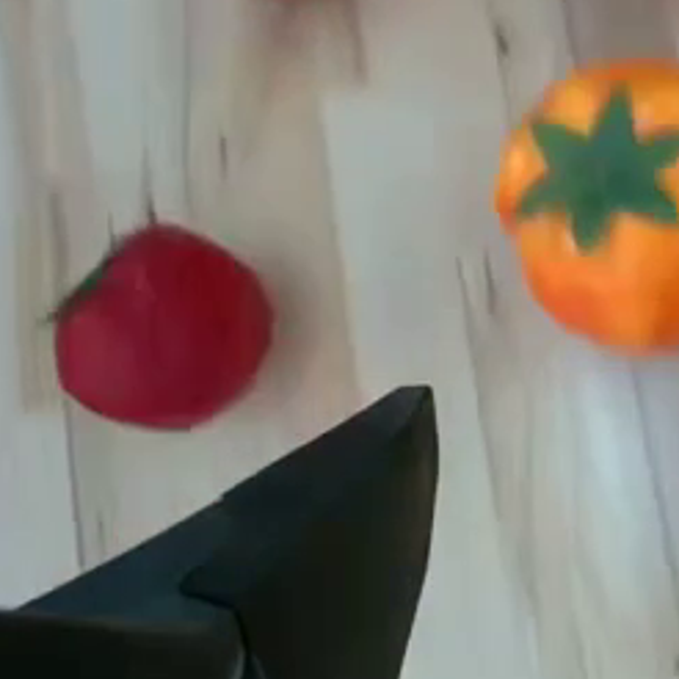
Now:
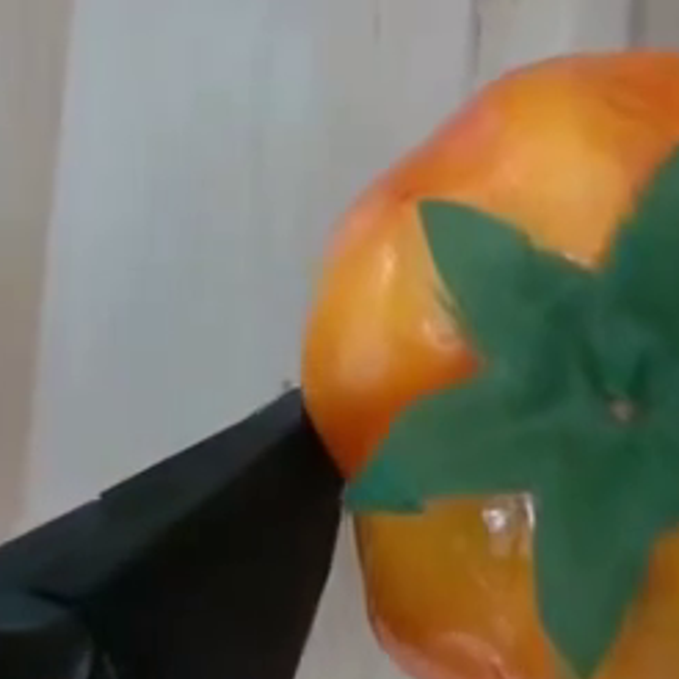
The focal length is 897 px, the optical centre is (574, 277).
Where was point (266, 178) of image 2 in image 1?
[429, 173]
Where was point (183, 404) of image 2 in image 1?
[416, 284]
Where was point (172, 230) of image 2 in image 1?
[393, 209]
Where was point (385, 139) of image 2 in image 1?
[477, 139]
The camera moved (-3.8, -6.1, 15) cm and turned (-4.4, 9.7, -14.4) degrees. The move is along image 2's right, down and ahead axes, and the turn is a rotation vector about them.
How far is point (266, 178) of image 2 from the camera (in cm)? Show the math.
Match in image 1: (429, 173)
Lens distortion: small
Without the rotation = (429, 173) rotated by (4.4, -9.7, 14.4) degrees = (307, 43)
Shift in y = 43 - 178 = -135 px
Pixels from centre = 43 - 277 = -234 px
Depth = (focal length * move down - pixels from centre * move ahead) / shift = (897 * (-6.1) - (-234) * 15) / (-135) = (-5471.7 - (-3510)) / (-135) = -1961.7 / (-135) = 14.5 cm
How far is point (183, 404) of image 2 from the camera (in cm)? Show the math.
Match in image 1: (416, 284)
Lens distortion: small
Without the rotation = (416, 284) rotated by (4.4, -9.7, 14.4) degrees = (266, 153)
Shift in y = 153 - 404 = -251 px
Pixels from centre = 153 - 277 = -124 px
Depth = (focal length * move down - pixels from centre * move ahead) / shift = (897 * (-6.1) - (-124) * 15) / (-251) = (-5471.7 - (-1860)) / (-251) = -3611.7 / (-251) = 14.4 cm
